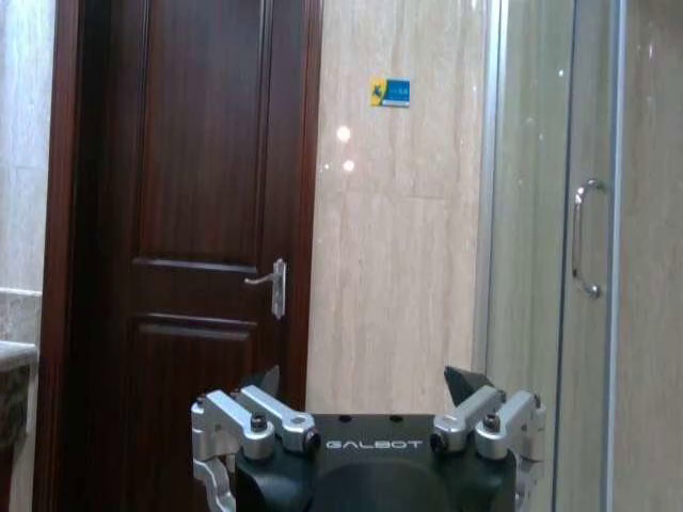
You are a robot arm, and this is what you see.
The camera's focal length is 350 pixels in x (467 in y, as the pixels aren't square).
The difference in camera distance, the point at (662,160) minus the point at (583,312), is 40.8 centimetres.
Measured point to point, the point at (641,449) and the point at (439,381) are 59.6 centimetres apart.
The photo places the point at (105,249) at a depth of 115.8 centimetres.
